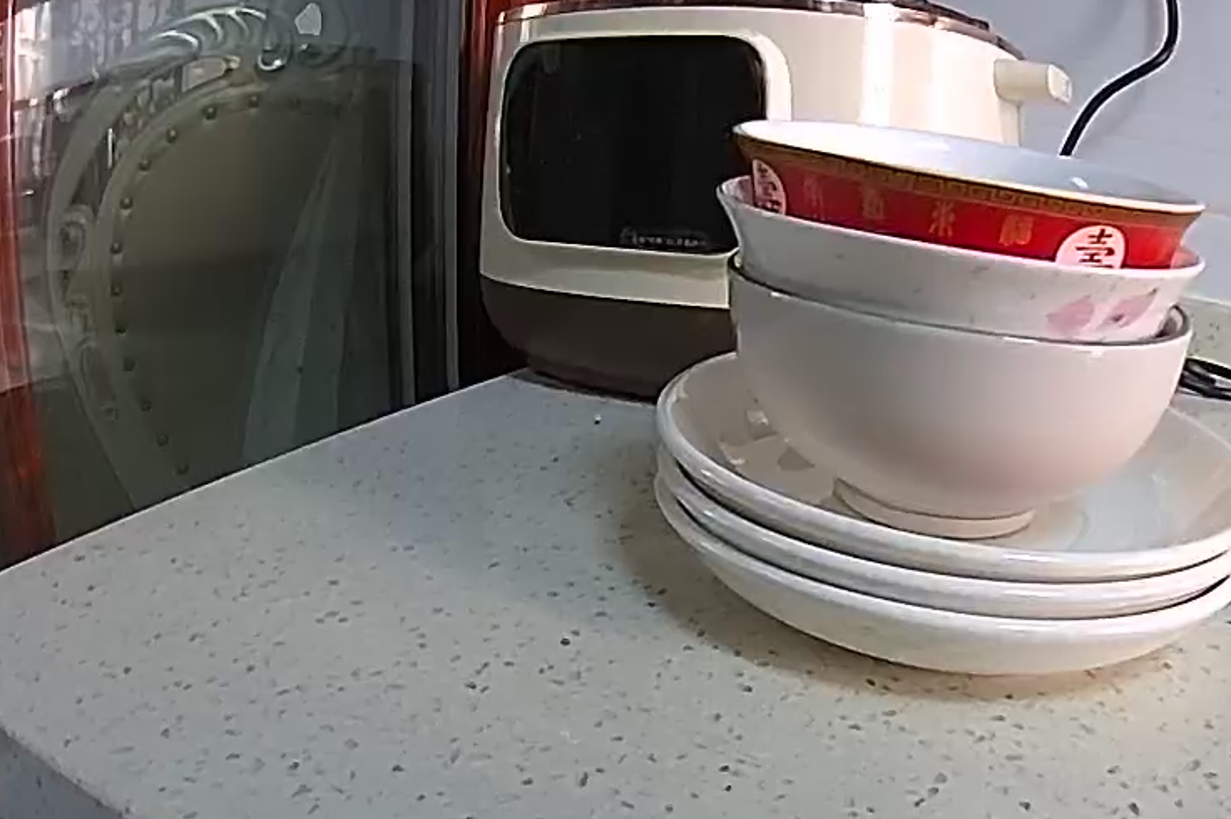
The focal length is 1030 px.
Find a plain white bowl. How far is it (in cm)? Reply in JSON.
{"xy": [937, 430], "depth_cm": 18.6}
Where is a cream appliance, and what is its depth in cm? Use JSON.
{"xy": [629, 89], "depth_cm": 32.7}
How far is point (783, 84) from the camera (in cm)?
31.3
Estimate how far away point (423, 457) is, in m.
0.308
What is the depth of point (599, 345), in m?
0.370
